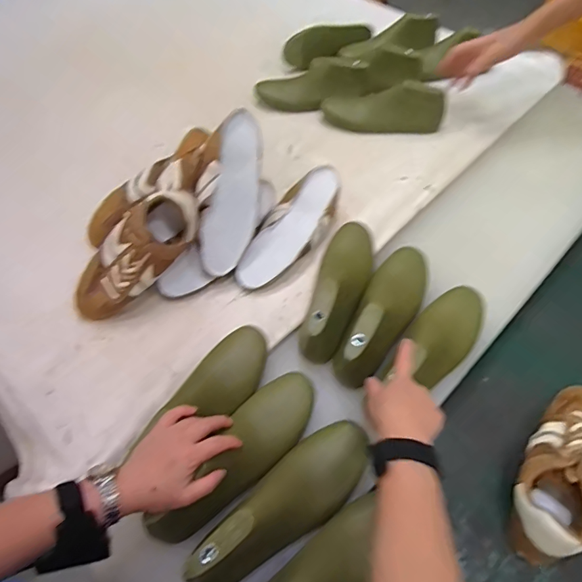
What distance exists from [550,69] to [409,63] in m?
0.352

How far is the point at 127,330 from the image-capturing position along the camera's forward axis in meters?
0.701

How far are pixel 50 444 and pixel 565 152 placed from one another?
109.8cm

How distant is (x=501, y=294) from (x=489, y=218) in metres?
0.170

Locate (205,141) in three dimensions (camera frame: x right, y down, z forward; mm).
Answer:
(-142, -250, 727)

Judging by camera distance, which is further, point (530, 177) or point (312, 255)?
point (530, 177)

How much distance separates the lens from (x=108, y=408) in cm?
62.6

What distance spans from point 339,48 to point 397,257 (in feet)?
2.259

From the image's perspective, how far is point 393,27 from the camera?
3.519ft

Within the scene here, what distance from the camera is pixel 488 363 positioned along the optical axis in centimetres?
70.4

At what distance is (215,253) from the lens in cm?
70.8

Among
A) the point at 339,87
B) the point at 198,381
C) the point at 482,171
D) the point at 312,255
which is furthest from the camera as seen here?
the point at 339,87

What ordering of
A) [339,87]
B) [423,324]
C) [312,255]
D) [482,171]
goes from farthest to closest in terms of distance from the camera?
[339,87]
[482,171]
[312,255]
[423,324]

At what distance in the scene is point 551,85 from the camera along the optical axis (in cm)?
102.3

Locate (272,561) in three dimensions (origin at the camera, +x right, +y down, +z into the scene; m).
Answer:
(-0.021, 0.322, 0.517)

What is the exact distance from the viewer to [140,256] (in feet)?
2.175

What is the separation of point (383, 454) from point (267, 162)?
0.658 meters

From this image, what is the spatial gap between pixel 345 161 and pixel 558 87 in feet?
1.870

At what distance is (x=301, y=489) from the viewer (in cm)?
51.0

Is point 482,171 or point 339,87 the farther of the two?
point 339,87

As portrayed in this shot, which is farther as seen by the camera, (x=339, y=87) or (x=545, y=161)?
(x=339, y=87)

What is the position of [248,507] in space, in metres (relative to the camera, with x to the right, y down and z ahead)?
(-0.045, 0.231, 0.464)

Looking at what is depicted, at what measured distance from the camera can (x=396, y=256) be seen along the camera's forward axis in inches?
28.57
